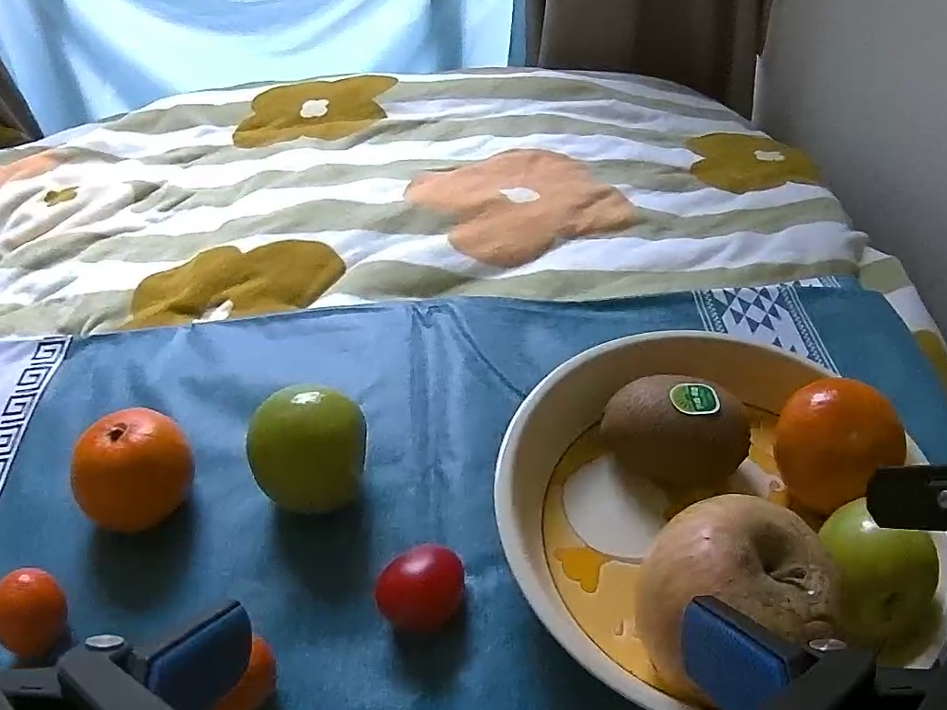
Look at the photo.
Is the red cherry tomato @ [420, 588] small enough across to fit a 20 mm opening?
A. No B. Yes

A.

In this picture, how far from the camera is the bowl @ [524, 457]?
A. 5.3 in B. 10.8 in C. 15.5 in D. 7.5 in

B.

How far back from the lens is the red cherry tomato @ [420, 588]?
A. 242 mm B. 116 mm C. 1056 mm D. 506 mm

A.

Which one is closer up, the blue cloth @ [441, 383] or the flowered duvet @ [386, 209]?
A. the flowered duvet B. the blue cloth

B.

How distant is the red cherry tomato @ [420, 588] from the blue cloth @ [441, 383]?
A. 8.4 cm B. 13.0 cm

B.

